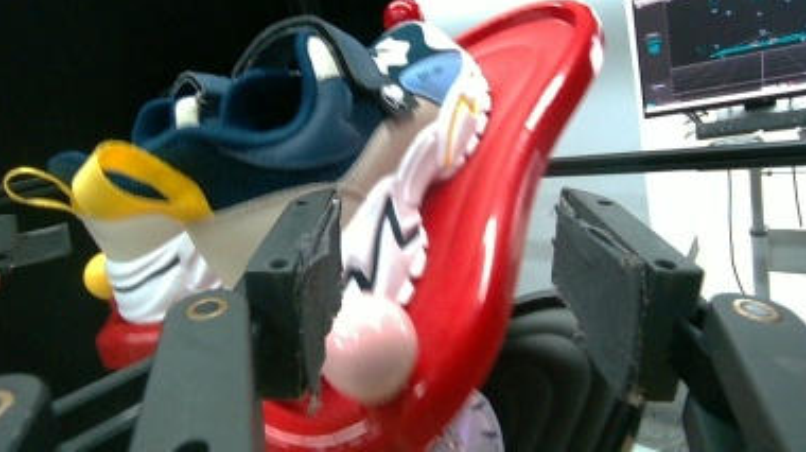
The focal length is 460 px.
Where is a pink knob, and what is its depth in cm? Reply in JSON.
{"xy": [370, 351], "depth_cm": 13.2}
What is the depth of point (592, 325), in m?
0.089
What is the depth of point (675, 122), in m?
1.408
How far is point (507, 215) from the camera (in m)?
0.185
